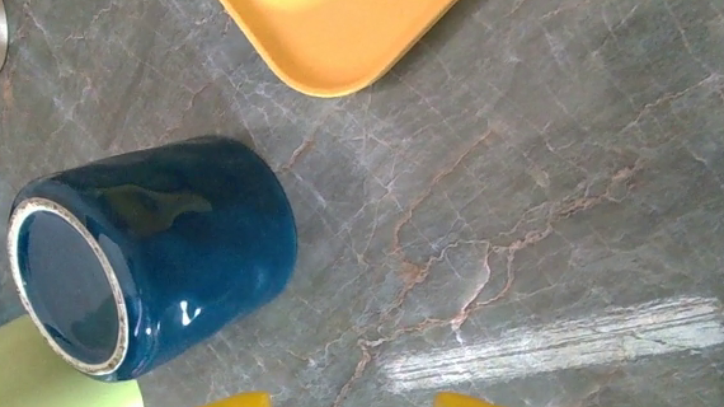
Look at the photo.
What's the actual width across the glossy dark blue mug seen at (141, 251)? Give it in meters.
0.080
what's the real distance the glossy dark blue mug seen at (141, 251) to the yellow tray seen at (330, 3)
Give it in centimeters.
11.4
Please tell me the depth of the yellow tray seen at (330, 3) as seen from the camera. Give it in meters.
0.187
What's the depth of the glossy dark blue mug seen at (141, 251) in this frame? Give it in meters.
0.168
